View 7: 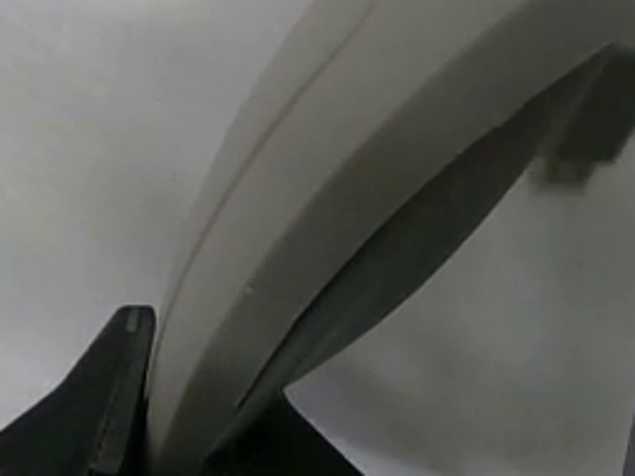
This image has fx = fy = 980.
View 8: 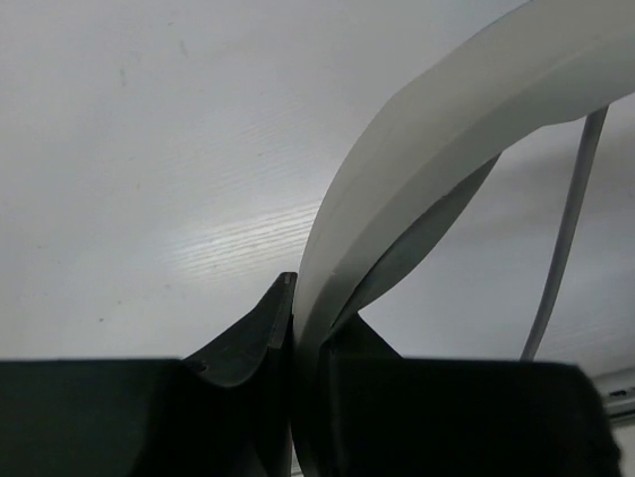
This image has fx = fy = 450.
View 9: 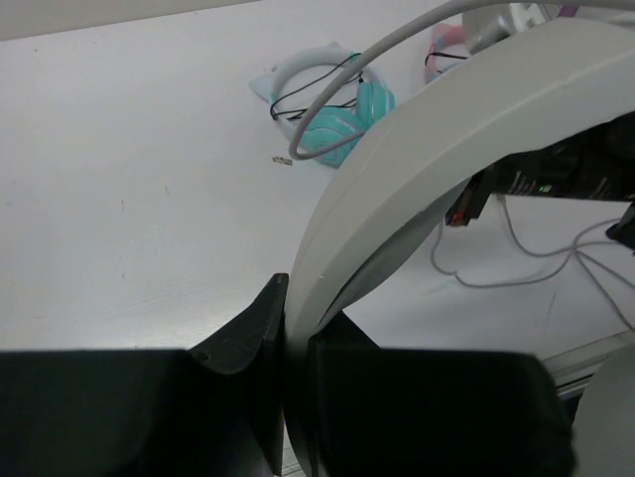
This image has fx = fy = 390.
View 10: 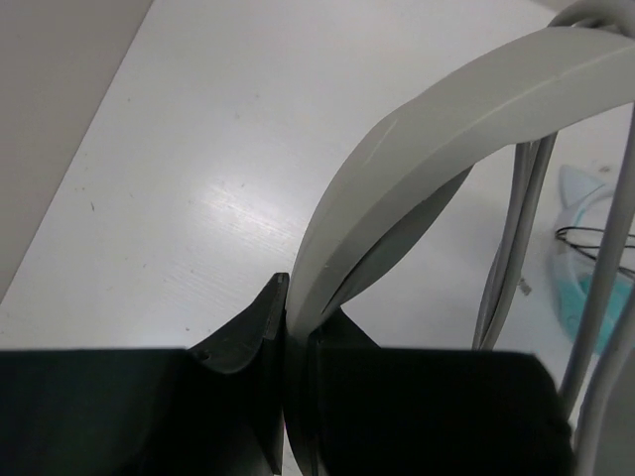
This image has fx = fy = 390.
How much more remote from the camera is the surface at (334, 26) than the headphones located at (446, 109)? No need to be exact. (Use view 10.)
About 387 millimeters.
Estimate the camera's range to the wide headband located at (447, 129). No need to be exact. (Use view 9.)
About 68 millimeters.
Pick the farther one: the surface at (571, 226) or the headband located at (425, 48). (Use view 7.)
The surface at (571, 226).
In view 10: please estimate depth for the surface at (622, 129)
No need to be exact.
About 455 millimeters.
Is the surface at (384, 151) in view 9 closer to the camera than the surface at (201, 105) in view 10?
Yes.
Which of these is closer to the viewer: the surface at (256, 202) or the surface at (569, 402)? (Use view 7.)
The surface at (256, 202).
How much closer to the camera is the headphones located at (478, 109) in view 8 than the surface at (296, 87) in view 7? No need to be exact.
23 millimeters.
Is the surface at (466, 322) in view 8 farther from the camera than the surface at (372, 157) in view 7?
Yes.
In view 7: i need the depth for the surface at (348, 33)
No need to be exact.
About 87 millimeters.
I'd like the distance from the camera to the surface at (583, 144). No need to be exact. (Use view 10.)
About 456 millimeters.
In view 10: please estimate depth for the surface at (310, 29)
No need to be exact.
About 460 millimeters.
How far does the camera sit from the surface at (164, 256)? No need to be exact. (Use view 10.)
About 458 millimeters.
